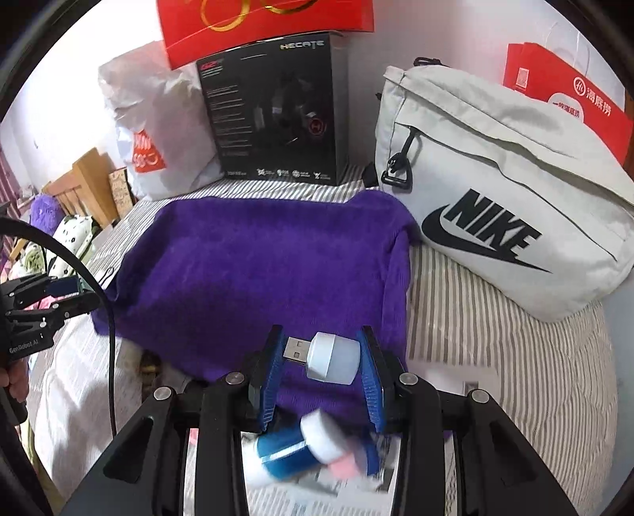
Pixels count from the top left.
Please report the distance between the lens and the surface at [168, 141].
1. 0.288 metres 2. 0.183 metres
1
Tell me how far into the scene the surface at [426, 129] sits, measured from the camera.
1. 0.305 metres 2. 0.194 metres
2
What distance separates the surface at [452, 345] from the camera?
1. 0.910 metres 2. 0.192 metres 3. 1.982 metres 4. 0.418 metres
2
I'd like the distance from the camera to the surface at [325, 195].
1. 0.162 metres 2. 0.350 metres
2
How far from the surface at [168, 141] is the surface at [453, 152]?
1. 0.795 metres 2. 0.390 metres
2
What's the length of the vector from the surface at [247, 187] to the surface at [426, 129]?
1. 0.299 metres 2. 0.449 metres
1
